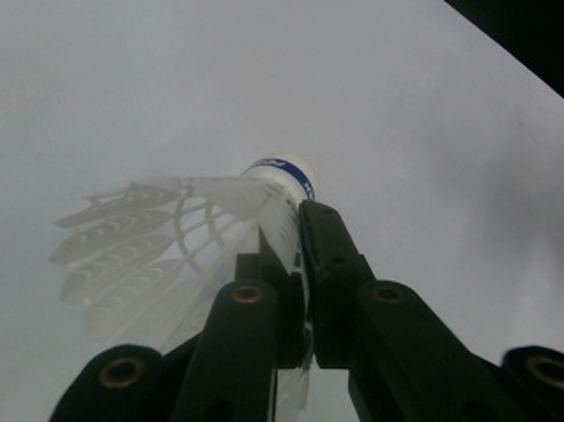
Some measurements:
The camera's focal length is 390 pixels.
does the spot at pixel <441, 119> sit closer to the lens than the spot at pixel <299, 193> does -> No.
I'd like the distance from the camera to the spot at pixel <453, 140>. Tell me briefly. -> The spot at pixel <453, 140> sits about 280 millimeters away.
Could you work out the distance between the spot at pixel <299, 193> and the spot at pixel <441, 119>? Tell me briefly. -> I'd say 196 millimeters.
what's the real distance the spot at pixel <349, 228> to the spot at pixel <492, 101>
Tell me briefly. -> Roughly 198 millimeters.
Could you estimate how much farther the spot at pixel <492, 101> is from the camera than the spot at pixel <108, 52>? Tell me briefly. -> 125 millimeters behind.
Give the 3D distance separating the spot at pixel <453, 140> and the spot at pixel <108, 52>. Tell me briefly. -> Somewhere around 231 millimeters.
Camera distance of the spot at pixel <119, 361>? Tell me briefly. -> 58 millimeters or so.
